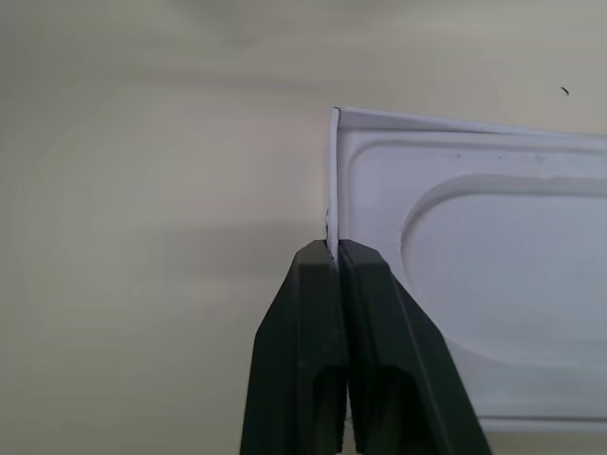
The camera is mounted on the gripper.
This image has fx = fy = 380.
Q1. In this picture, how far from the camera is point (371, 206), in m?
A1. approximately 0.107 meters

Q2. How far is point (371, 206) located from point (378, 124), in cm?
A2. approximately 2.8 centimeters

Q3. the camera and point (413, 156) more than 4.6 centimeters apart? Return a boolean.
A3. true

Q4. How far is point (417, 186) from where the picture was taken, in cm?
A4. approximately 11.1 centimeters

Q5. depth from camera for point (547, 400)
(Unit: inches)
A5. approximately 3.4 inches

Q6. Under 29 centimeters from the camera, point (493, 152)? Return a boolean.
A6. true

